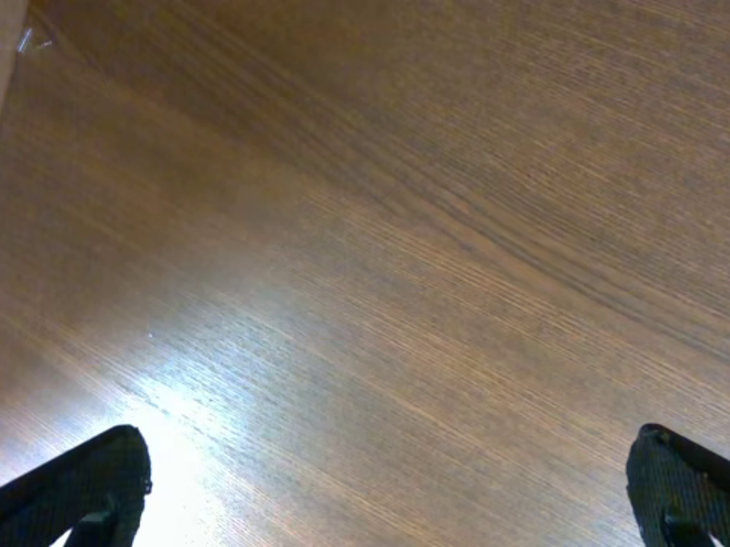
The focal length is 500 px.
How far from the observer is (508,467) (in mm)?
285

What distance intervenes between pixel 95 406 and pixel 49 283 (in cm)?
9.9

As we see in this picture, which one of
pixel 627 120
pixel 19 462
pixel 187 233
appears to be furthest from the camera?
pixel 19 462

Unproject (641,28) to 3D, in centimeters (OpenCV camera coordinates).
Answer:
(13.7, -12.2, 23.6)

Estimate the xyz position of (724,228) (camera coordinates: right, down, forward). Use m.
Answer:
(0.179, -0.022, 0.234)

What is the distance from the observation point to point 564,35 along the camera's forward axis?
0.25 metres

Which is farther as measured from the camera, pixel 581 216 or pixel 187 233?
pixel 187 233

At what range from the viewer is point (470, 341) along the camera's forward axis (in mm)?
283

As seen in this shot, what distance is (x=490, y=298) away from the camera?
0.906 ft

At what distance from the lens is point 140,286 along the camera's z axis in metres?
0.36

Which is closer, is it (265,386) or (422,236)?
(422,236)

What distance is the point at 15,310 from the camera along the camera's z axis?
39.9cm

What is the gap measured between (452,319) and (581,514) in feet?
0.44

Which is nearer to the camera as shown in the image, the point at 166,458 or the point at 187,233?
the point at 187,233

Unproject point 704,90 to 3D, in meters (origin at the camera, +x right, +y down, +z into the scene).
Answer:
(0.166, -0.090, 0.230)

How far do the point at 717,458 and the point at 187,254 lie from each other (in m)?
0.32

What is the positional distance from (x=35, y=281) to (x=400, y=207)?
0.29 m

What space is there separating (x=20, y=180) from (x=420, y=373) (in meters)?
0.33

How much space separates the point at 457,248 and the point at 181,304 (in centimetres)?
19.3

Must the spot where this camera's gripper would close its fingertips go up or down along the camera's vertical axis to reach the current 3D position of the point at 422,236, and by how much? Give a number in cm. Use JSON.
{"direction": "up", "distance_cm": 5.6}

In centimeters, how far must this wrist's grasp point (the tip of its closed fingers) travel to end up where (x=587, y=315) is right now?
20.2

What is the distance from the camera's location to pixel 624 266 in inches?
9.89

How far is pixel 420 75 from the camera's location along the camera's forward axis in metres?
0.27

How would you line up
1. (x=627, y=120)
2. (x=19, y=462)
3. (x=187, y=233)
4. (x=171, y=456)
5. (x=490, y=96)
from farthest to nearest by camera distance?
1. (x=19, y=462)
2. (x=171, y=456)
3. (x=187, y=233)
4. (x=490, y=96)
5. (x=627, y=120)

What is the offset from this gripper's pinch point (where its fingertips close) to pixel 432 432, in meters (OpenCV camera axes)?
(0.037, 0.062, 0.202)

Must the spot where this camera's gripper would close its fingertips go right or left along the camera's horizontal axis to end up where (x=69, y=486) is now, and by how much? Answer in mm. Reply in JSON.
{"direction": "left", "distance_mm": 48}

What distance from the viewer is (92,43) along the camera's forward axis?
0.34 m
